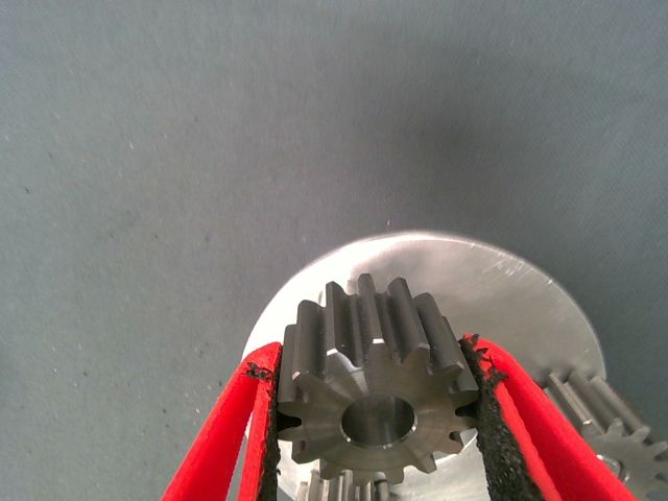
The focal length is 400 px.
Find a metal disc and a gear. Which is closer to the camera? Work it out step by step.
Metal disc: at (493, 294), depth ~ 14.5 cm
Gear: at (377, 385), depth ~ 7.9 cm
Depths: 7.9 < 14.5
Answer: gear
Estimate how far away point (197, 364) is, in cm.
16.8
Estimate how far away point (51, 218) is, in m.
0.156
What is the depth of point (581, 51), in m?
0.128
